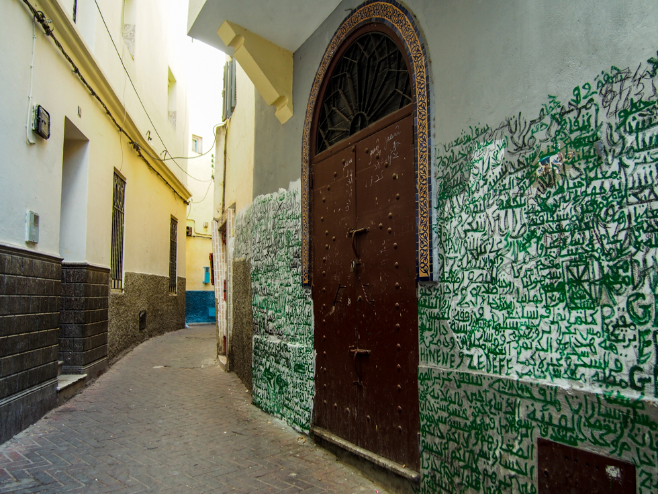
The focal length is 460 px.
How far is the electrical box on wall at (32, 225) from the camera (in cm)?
512.9
